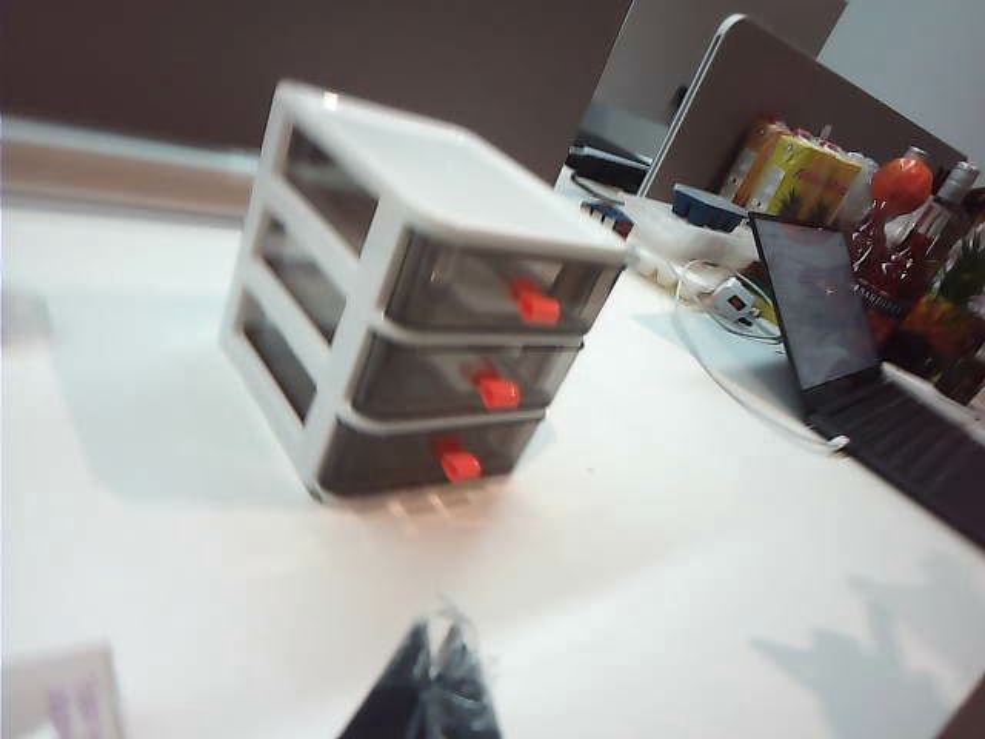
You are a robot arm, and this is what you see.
The distance from the fingertips to the drawer at (450, 288) is 8.8 inches.
